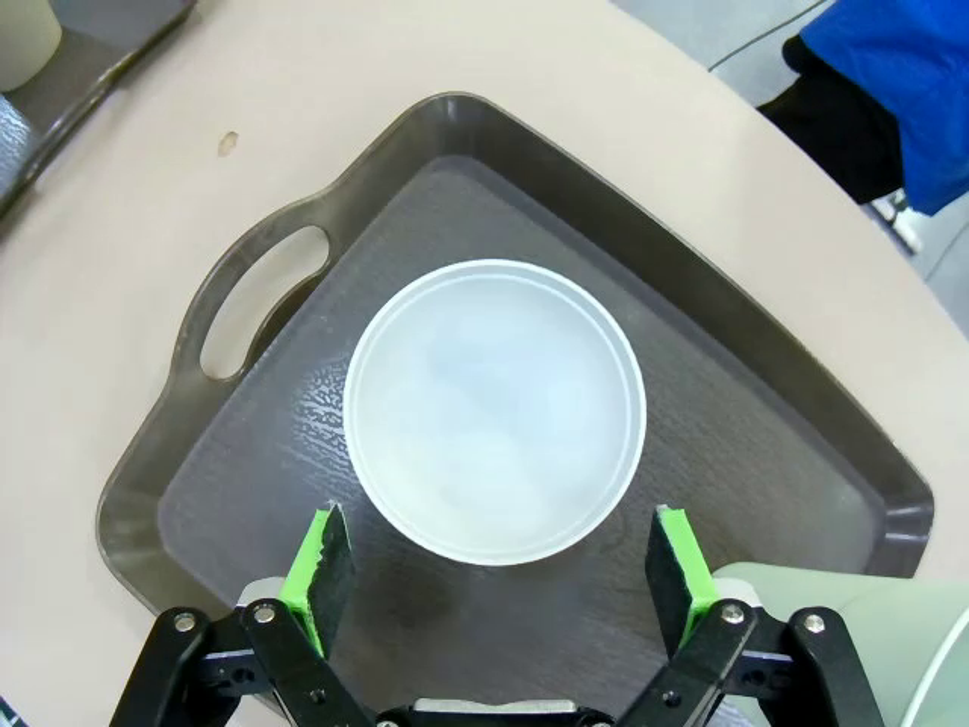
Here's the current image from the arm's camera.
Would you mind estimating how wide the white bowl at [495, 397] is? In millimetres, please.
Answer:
111 mm
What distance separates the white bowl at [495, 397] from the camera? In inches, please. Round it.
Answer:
10 in
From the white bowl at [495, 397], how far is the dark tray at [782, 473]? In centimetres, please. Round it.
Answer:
16 cm
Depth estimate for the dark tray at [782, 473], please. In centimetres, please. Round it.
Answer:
27 cm
